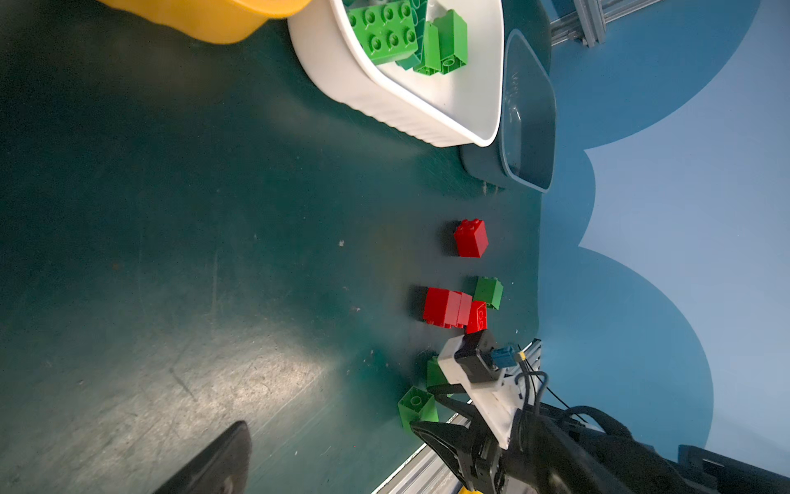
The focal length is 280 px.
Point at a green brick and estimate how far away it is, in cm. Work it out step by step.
Location: (418, 402)
Edge pixels: (400, 414), (434, 400)
Size in pixels = sqrt((434 - 400)^2 + (414 - 400)^2) = 37 px
Actual size ≈ 4.3 cm
Depth = focal length * actual size / size in pixels = 280 * 4.3 / 37 = 32.5 cm
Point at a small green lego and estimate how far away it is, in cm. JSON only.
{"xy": [489, 287], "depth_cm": 44.3}
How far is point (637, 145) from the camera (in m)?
0.589
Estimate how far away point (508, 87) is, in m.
0.441
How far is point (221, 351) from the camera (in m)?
0.183
